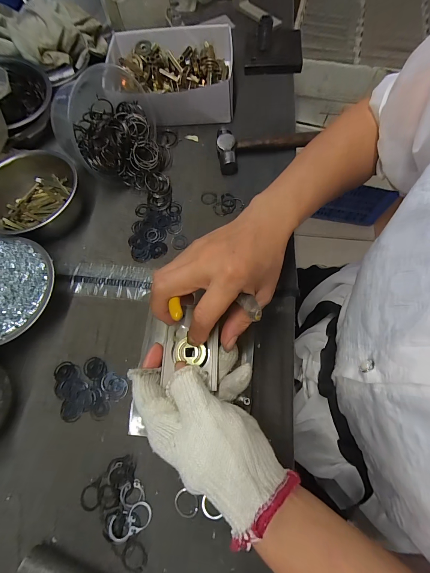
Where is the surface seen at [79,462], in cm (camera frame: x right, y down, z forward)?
(-13.7, 17.9, 26.9)

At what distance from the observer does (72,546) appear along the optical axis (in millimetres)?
243

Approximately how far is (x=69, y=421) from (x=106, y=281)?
164 mm

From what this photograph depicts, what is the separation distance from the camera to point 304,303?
17.17 inches

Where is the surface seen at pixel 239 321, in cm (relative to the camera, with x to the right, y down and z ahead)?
(2.1, 3.0, 22.6)

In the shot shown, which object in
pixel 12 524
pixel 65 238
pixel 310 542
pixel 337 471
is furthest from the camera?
pixel 65 238

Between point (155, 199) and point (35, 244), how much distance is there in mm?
163

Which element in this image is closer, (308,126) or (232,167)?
(232,167)

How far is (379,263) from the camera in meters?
0.224

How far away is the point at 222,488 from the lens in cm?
17.0

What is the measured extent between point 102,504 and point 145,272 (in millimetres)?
246

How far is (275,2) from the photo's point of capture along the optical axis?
629 mm

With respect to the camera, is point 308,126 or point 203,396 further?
point 308,126

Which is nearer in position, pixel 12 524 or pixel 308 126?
pixel 12 524

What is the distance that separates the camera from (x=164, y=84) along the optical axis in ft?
1.461

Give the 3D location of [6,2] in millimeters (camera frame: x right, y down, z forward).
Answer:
(-381, -520, 484)

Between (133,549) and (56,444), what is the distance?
0.402 ft

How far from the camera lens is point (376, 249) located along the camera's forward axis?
235 millimetres

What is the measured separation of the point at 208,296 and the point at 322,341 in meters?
0.215

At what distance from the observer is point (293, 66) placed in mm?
453

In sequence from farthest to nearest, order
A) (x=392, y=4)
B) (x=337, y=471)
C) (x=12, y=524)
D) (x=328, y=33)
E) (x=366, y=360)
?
(x=392, y=4)
(x=328, y=33)
(x=337, y=471)
(x=12, y=524)
(x=366, y=360)

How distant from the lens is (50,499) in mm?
260

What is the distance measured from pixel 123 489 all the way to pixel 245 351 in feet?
0.591
